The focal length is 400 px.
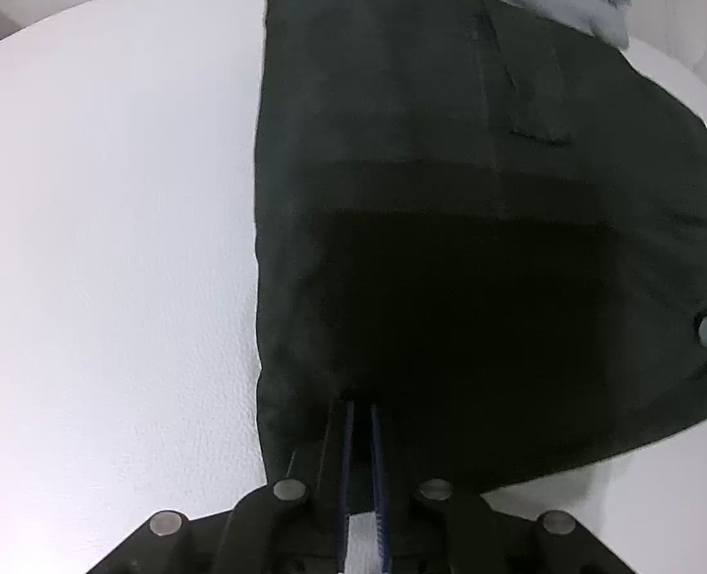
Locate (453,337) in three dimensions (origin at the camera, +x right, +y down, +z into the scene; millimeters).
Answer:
(33, 16, 129)

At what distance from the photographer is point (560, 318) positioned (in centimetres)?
13.1

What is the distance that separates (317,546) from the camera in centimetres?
6.6

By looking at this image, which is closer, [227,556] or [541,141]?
[227,556]

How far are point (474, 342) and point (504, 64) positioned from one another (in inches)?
5.58

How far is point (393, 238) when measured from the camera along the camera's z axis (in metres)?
0.135

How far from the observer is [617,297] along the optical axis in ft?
0.443

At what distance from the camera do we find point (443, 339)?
0.422 feet

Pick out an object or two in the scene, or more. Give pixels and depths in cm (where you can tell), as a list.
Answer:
- black pants [468, 228]: 13.7 cm
- white table [49, 228]

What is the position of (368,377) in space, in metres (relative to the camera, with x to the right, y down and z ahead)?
(0.005, 0.029, 0.123)

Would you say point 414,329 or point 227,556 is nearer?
point 227,556

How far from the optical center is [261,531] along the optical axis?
6.1 cm

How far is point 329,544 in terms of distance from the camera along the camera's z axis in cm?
6.6

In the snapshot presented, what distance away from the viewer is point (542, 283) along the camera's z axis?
5.26 inches

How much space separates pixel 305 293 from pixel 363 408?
0.041m

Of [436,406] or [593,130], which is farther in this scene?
[593,130]

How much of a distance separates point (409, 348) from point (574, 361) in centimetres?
6.3
